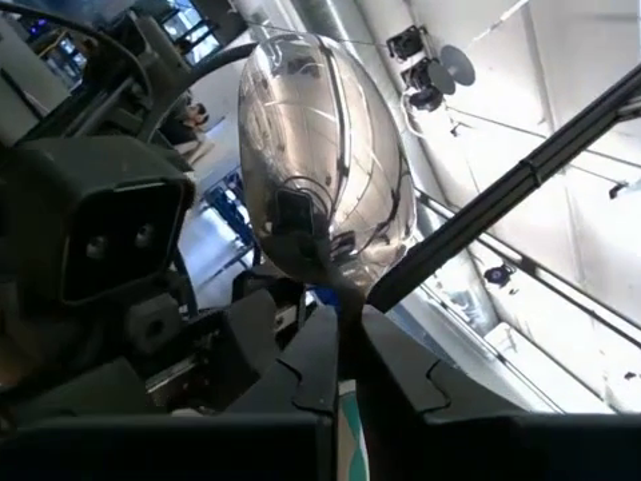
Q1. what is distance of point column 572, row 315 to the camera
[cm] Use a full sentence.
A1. From the lens, point column 572, row 315 is about 445.0 centimeters away.

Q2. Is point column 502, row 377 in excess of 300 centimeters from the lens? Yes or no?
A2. yes

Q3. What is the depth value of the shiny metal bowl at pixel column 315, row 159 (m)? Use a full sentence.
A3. From the viewpoint of this photo, the shiny metal bowl at pixel column 315, row 159 is 0.105 meters away.

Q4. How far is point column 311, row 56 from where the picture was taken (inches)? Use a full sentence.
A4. From the lens, point column 311, row 56 is about 4.5 inches away.

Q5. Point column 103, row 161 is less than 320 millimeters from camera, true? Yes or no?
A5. yes

